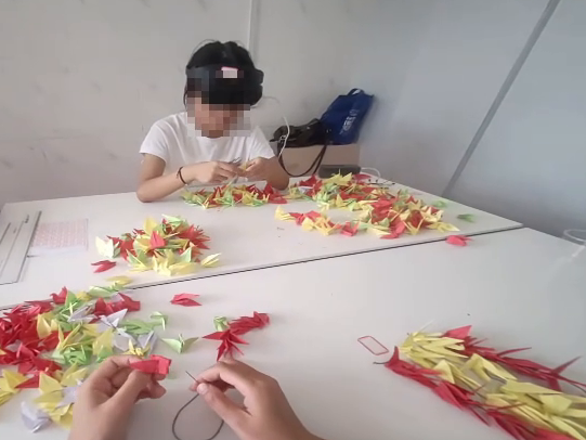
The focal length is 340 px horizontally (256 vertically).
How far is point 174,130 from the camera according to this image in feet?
3.246

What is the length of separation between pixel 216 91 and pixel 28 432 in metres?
0.875

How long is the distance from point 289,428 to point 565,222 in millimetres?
2060

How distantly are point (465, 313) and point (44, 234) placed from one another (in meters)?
0.855

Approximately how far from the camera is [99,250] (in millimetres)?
620

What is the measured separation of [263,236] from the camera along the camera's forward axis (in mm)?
790

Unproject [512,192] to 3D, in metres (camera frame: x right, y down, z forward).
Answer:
(0.977, -0.142, 1.942)

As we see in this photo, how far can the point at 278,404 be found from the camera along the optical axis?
0.974ft

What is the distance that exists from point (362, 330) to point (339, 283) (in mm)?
143

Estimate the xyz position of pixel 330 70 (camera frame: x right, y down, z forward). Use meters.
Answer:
(0.161, -1.051, 2.139)

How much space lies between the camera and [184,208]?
3.004ft

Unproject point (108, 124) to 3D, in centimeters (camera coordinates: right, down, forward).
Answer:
(-96.1, -66.9, 172.4)

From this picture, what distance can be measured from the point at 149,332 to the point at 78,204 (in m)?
0.689

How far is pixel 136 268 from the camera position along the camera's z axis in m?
0.581

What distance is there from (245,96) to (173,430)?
0.865m

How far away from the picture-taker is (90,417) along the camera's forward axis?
0.797 ft

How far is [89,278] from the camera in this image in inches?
20.87

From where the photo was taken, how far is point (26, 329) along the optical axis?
1.248ft
